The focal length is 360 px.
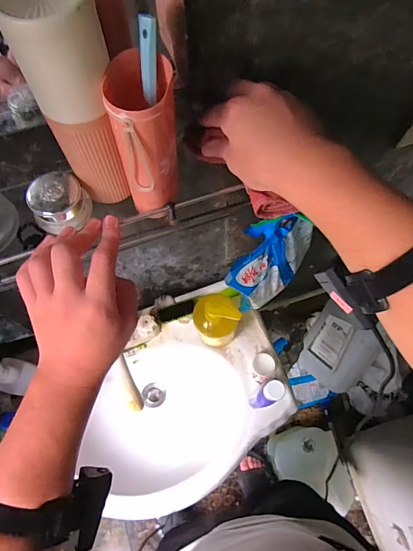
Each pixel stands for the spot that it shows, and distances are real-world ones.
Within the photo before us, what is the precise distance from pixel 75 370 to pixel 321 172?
0.902 ft

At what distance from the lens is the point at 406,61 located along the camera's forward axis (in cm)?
47.4

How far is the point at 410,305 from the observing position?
253 mm

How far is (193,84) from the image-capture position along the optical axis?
1.317 ft

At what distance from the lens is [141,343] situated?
793 millimetres

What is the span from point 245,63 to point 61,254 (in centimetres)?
29.0

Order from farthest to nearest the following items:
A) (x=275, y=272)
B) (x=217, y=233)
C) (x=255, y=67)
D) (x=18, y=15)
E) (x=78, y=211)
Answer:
(x=217, y=233), (x=275, y=272), (x=255, y=67), (x=78, y=211), (x=18, y=15)

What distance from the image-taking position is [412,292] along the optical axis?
0.819ft

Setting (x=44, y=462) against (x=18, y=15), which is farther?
(x=44, y=462)

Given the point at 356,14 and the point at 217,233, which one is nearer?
the point at 356,14

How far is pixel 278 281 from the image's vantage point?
640 millimetres

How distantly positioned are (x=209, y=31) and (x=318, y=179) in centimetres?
20.5

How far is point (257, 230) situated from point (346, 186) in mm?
251

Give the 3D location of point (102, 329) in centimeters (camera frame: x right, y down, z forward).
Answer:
(-9.7, 5.0, 33.5)

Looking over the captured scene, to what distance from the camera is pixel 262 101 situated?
313mm

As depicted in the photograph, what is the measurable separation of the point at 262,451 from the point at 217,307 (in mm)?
993

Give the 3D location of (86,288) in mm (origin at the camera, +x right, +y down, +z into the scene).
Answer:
(-110, 12, 328)

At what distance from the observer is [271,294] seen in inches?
25.80

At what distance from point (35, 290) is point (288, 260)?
0.426 m

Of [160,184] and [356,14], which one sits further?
[356,14]

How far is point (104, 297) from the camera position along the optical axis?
1.080 feet

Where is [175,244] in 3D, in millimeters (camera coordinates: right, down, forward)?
(-59, -60, 688)

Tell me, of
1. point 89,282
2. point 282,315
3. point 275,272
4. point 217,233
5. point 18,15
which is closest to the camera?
point 18,15
